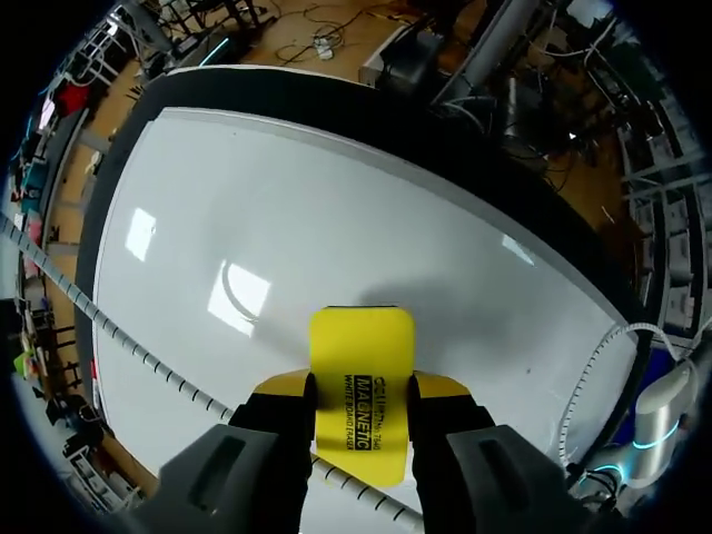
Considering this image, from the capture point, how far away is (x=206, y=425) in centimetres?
16.4

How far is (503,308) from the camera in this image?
0.169 metres

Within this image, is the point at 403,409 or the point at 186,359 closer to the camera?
the point at 403,409

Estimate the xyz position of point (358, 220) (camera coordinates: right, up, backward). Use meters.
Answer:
(-0.002, 0.037, -0.167)

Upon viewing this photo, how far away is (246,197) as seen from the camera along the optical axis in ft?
0.542

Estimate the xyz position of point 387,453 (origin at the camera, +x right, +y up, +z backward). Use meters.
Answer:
(0.012, -0.087, -0.088)

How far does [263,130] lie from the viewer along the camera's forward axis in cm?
16.5

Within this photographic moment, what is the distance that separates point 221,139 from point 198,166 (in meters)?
0.033

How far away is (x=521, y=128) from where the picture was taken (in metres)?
0.634

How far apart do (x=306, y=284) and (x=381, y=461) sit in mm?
126

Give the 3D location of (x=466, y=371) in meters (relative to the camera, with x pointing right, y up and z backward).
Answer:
(0.087, -0.082, -0.169)

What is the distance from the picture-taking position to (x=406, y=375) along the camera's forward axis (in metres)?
0.095

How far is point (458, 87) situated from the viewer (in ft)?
1.896

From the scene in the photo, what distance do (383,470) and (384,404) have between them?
0.040 metres

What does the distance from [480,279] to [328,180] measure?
14.0 centimetres

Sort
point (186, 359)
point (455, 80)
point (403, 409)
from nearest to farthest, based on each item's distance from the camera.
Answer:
point (403, 409)
point (186, 359)
point (455, 80)

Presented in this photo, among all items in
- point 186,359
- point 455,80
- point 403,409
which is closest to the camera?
point 403,409

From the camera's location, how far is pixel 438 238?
168mm

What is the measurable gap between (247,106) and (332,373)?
23.8 cm

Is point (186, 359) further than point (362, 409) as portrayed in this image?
Yes

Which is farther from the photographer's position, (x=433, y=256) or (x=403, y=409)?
(x=433, y=256)

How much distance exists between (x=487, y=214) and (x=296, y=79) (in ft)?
0.724

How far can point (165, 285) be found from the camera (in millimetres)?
164
